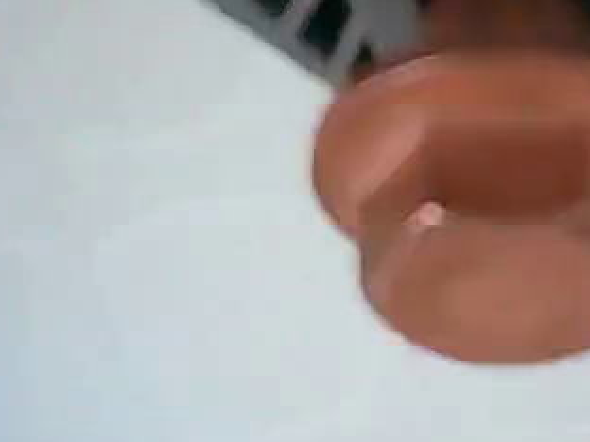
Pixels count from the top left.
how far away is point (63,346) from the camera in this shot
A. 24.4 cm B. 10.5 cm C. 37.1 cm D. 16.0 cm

A.

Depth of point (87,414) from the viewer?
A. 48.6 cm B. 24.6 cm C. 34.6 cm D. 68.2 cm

B.

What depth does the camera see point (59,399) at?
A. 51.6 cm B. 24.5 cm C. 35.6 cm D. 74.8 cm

B.

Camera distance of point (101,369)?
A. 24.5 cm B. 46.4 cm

A.

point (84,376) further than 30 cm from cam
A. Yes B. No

B.

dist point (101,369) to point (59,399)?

1.5 cm

